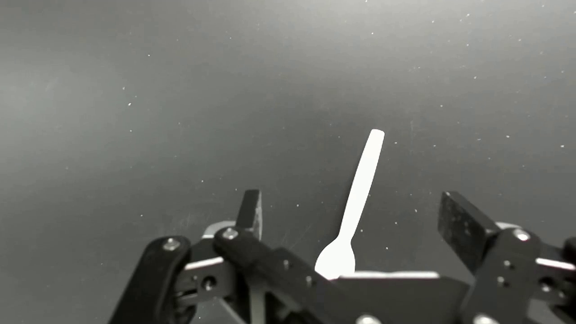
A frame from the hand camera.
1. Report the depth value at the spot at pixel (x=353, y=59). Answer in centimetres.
24.3 cm.
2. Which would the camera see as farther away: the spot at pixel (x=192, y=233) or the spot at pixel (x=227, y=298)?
The spot at pixel (x=192, y=233).
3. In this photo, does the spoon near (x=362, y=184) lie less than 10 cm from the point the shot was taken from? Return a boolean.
False
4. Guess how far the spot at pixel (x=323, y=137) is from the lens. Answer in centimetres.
25.8 cm.
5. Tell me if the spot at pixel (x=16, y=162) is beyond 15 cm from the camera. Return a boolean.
True
